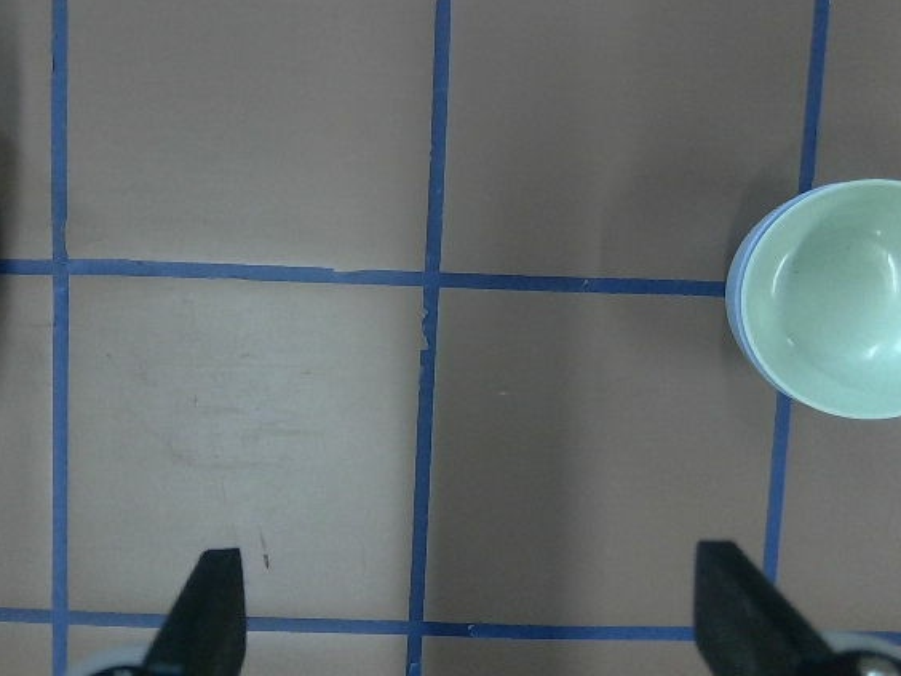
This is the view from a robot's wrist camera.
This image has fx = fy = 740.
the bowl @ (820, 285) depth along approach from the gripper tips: 0.327 m
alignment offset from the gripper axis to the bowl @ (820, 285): 0.253 m right, 0.028 m up
